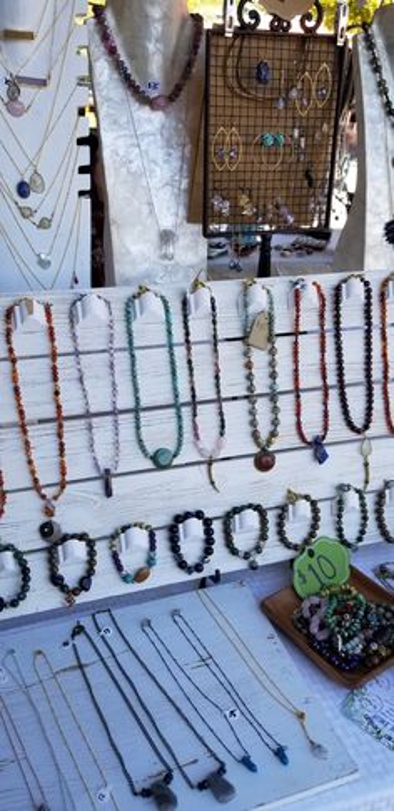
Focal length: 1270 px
depth reading for the turquoise beaded necklace at (157, 453): 1.46 m
the pendant necklace at (366, 367) observed depth: 1.56 m
the beaded bracelet at (259, 539) distance from viewpoint: 1.52 m
depth at the surface at (137, 495): 1.47 m
